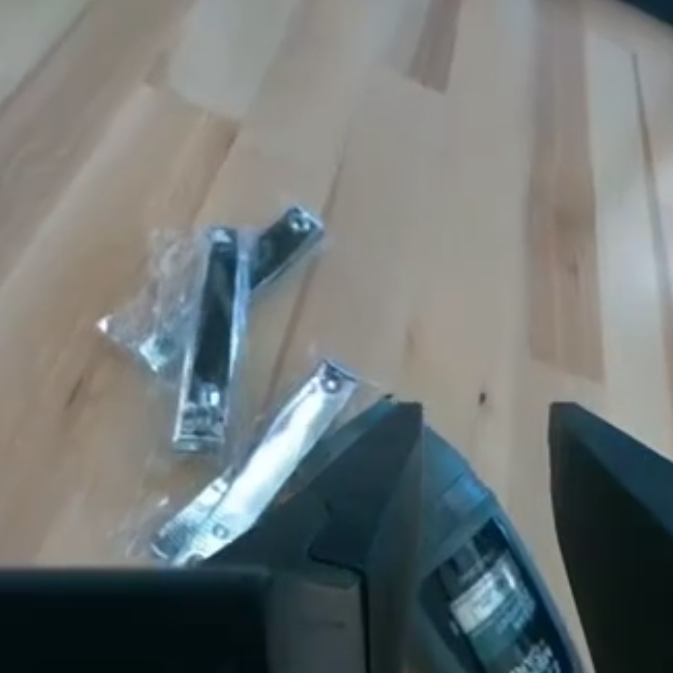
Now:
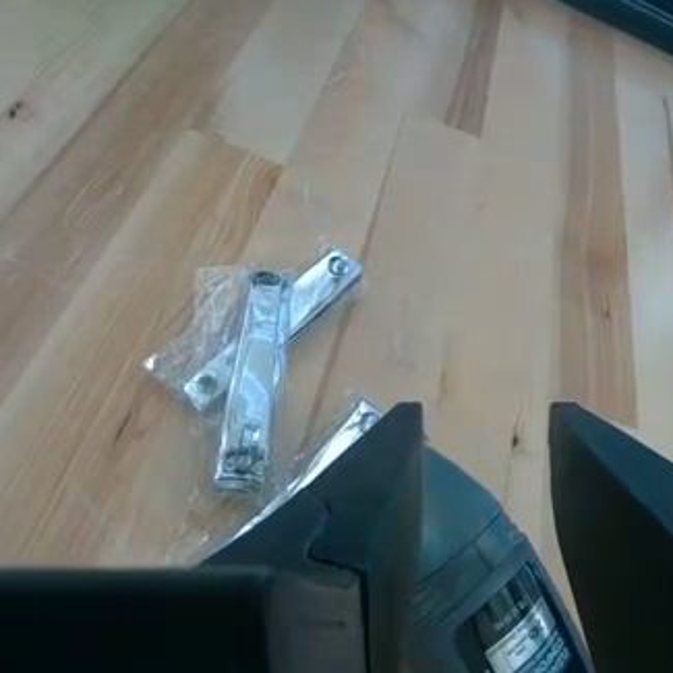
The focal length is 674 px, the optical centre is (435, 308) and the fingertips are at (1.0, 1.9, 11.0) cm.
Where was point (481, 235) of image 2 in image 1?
[447, 191]
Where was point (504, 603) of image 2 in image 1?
[469, 557]
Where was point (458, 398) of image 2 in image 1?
[424, 356]
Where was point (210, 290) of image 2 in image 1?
[165, 251]
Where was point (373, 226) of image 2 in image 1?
[336, 183]
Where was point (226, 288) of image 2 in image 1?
[182, 249]
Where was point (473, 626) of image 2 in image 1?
[438, 579]
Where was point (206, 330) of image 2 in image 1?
[161, 291]
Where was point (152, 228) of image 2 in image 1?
[102, 187]
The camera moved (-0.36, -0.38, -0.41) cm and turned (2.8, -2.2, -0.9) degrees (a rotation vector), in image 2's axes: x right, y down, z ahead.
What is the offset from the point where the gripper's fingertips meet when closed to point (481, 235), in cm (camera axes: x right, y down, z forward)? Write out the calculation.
Match in image 1: (447, 191)
Lens distortion: small, but the parallax is too slight for a reliable depth
Estimated depth ≈ 32.1 cm
Right of the camera = (x − centre x) × depth / focal length = (481 − 435) × 32.1 / 674 = 2.2 cm
Down from the camera = (y − centre y) × depth / focal length = (235 − 308) × 32.1 / 674 = -3.5 cm
From the fingertips = (right, down, depth) − fingertips = (2.2, -3.5, 32.1) − (1.0, 1.9, 11.0) = (1.2, -5.4, 21.1) cm
Is that point where the fingertips would close? no
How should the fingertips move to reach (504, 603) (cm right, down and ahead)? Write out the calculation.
Match in image 1: (469, 557)
Lens distortion: small
With the camera's turn undone = (469, 557) rotated by (-2.8, 2.2, 0.9) degrees = (492, 597)
Disparity in x = 492 − 504 = -12 px
Pixels from centre = 492 − 435 = 57 px
Depth = (focal length × move right − pixels from centre × move ahead) / disparity = (674 × (-0.36) − 57 × (-0.41)) / (-12) = (-242.64 − (-23.37)) / (-12) = -219.27 / (-12) = 18.3 cm
Right of the camera = (x − centre x) × depth / focal length = (504 − 435) × 18.3 / 674 = 1.9 cm
Down from the camera = (y − centre y) × depth / focal length = (603 − 308) × 18.3 / 674 = 8.0 cm
From the fingertips = (right, down, depth) − fingertips = (1.9, 8.0, 18.3) − (1.0, 1.9, 11.0) = (0.9, 6.1, 7.3) cm
Is that point where the fingertips would close? no
